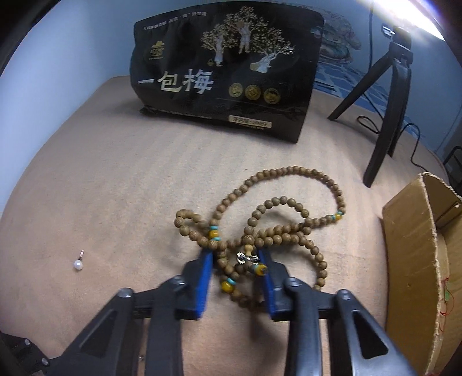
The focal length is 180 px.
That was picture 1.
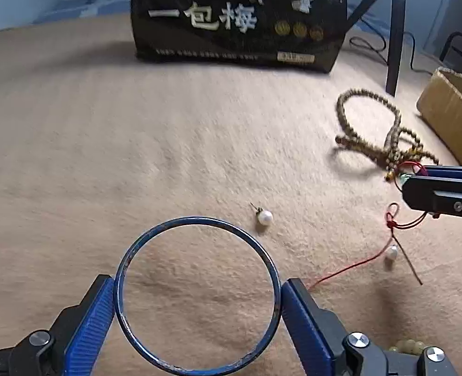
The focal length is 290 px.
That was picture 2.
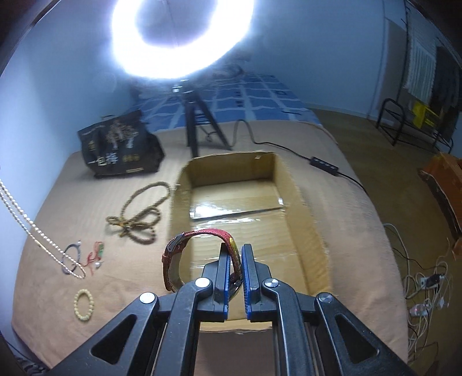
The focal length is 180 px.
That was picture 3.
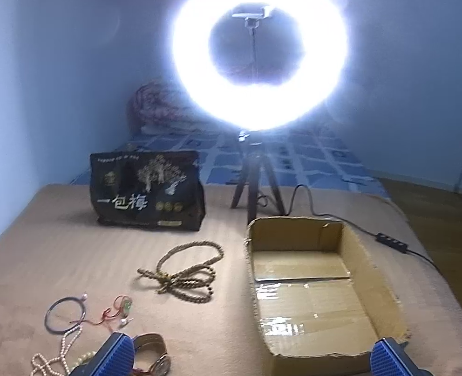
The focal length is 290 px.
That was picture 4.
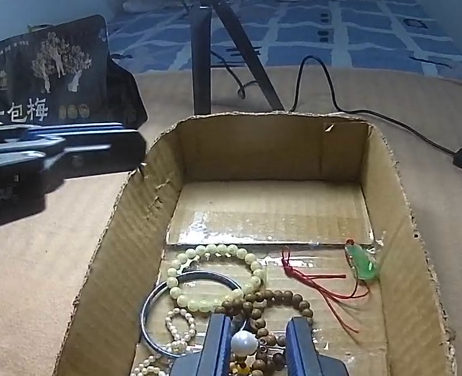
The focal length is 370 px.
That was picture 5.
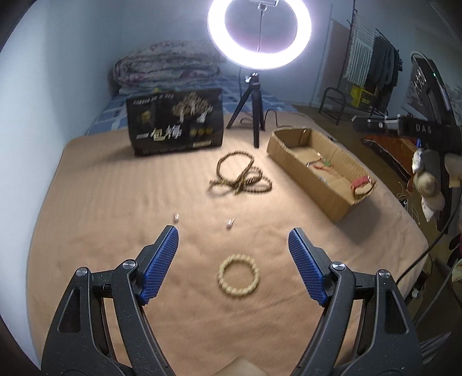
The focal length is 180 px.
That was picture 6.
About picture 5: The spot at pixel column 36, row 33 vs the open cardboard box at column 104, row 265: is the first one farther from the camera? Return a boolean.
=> True
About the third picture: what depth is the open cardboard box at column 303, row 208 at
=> 23 cm
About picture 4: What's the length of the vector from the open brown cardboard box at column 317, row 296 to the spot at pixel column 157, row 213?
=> 33 cm
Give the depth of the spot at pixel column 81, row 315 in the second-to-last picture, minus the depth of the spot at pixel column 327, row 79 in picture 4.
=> -25 cm
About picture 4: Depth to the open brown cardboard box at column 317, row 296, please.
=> 38 cm
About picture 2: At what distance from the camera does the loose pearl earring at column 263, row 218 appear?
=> 17 cm
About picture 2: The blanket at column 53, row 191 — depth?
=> 16 cm
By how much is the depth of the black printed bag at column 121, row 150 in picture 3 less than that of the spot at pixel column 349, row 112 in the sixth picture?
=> 178 cm
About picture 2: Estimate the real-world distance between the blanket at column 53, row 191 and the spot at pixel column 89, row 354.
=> 12 cm
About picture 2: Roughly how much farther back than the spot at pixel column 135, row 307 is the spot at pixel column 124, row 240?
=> 2 cm
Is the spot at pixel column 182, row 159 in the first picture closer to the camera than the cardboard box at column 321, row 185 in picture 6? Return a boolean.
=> True
